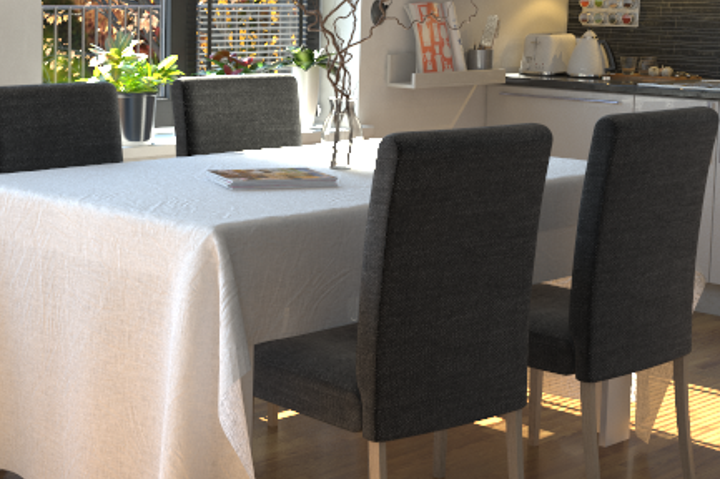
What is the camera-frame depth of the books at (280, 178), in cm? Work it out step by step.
Edges: (212, 179), (336, 177)
Physical size parallel to the image plane ≈ 30.2 cm
Size in the image = √((336 - 212)² + (179 - 177)²) = 124 px
Focal length ≈ 1470 px
Distance = focal length × physical size / size in the image = 1470 × 30.2 / 124 = 358.0 cm
